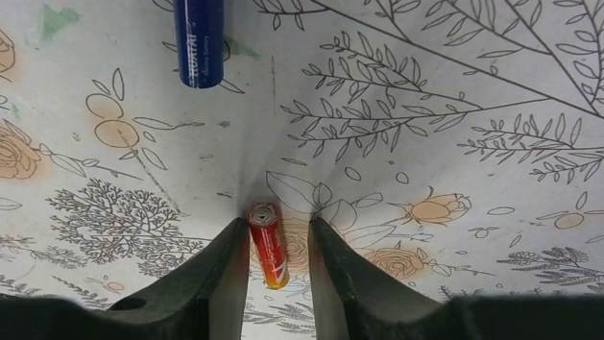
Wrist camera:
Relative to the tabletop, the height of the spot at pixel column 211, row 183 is 0 cm.
